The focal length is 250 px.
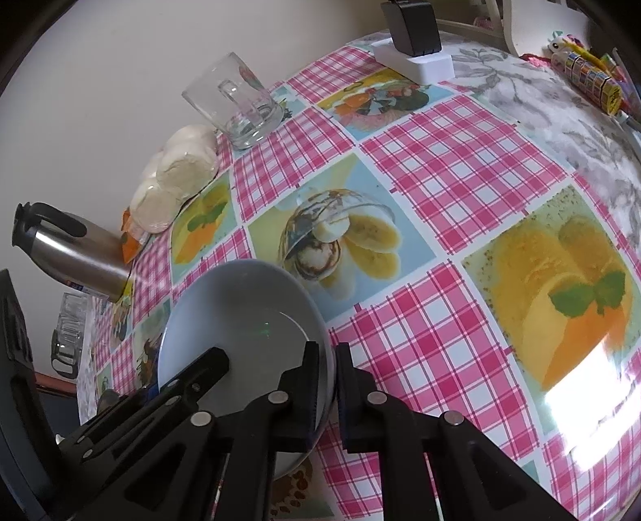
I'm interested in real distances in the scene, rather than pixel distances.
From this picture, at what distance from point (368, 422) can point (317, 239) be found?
131mm

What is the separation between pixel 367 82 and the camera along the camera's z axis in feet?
0.78

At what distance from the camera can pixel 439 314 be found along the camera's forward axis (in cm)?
12.1

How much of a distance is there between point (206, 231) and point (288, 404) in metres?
0.23

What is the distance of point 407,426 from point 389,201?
13.9 cm

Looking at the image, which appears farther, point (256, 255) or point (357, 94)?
point (357, 94)

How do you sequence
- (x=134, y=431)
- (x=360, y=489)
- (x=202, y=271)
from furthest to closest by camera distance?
(x=202, y=271) → (x=360, y=489) → (x=134, y=431)

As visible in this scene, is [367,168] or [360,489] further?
[367,168]

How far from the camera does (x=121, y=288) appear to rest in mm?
347

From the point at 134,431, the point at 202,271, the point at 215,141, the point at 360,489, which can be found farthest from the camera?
the point at 215,141

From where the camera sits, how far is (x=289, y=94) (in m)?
0.31

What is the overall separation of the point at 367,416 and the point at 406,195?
138mm

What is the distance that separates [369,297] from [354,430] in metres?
0.09

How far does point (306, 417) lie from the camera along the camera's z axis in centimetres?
6.6

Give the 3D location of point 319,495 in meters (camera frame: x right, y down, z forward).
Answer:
(-0.001, 0.144, 0.103)

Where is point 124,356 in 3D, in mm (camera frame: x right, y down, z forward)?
(-301, 138, 273)

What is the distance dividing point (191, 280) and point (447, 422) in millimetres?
251

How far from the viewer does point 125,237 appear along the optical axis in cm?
31.9

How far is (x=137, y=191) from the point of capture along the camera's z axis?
267 millimetres

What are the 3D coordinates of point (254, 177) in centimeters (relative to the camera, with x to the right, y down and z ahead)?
(-6.8, -8.8, 24.4)

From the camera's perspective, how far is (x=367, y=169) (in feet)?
0.60

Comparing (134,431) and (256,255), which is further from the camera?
(256,255)

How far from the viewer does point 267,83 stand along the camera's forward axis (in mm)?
367
